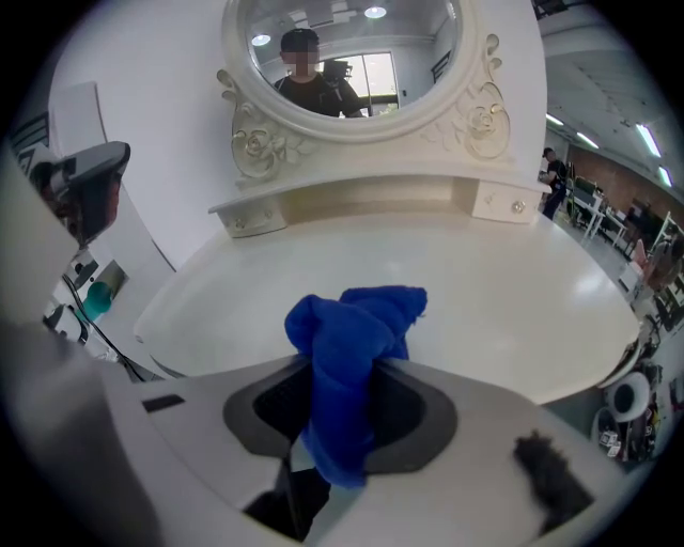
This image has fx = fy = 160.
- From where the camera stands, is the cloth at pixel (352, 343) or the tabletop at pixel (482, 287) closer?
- It's the cloth.
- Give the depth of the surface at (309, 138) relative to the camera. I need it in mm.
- The camera is 282 mm from the surface at (309, 138).
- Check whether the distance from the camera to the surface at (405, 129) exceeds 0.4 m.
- No.
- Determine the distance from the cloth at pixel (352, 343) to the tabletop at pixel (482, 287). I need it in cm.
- Just about 16.4 cm.
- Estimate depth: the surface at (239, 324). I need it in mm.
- Depth: 164 mm.
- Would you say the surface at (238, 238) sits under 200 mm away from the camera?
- No.
